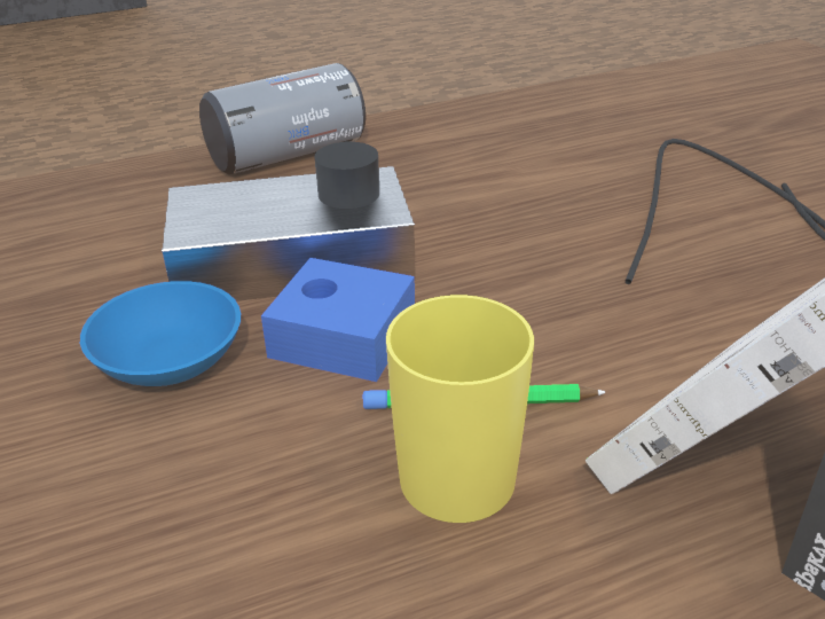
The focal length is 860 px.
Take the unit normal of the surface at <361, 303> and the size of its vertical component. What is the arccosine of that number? around 0°
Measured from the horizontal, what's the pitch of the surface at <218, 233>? around 0°
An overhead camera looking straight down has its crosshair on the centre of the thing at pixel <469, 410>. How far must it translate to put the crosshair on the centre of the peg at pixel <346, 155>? around 23 centimetres
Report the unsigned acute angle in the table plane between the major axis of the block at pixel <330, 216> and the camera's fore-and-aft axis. around 81°
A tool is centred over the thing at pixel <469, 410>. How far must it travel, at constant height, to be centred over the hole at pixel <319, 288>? around 14 centimetres
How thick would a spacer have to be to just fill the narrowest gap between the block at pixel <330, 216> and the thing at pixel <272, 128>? around 8 centimetres
